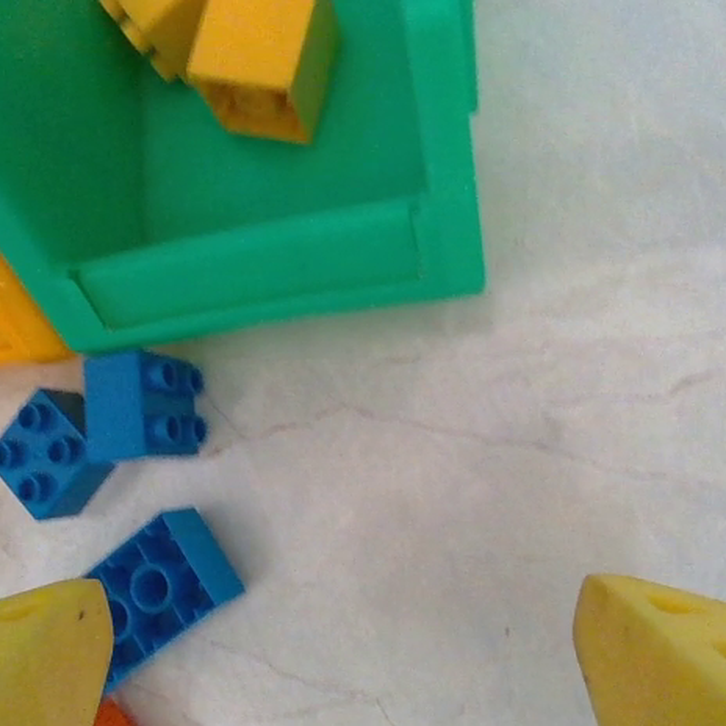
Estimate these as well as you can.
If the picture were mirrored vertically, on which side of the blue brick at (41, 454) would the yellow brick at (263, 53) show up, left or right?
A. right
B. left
A
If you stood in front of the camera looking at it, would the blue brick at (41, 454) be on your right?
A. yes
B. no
A
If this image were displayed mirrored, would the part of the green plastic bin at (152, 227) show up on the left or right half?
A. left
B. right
B
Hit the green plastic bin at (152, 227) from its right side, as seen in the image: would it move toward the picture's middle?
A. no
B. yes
A
